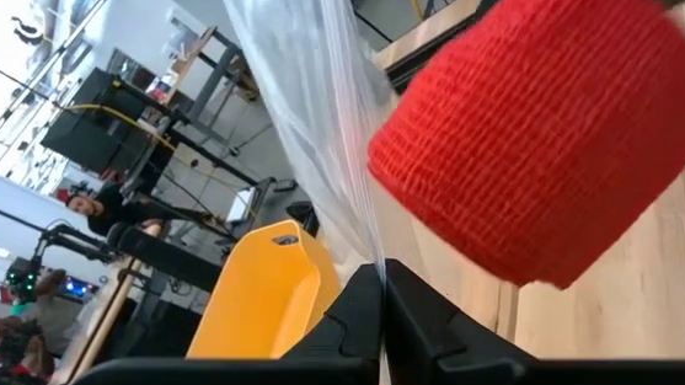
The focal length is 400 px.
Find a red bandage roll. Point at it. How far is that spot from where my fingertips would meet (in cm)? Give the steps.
Where the fingertips would meet: at (378, 285), depth ≈ 11.0 cm
Red bandage roll: at (544, 130), depth ≈ 6.9 cm
Forward = object depth - fingertip depth = 6.9 - 11.0 = -4.1 cm
Right of the fingertips ≈ 2.5 cm
Down from the fingertips ≈ -3.4 cm
Distance = sqrt(forward^2 + right^2 + down^2) = sqrt((-4.1)^2 + 2.5^2 + (-3.4)^2) = 5.9 cm
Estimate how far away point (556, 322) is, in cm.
31.3
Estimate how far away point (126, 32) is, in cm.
425.2
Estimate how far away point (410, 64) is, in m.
0.688
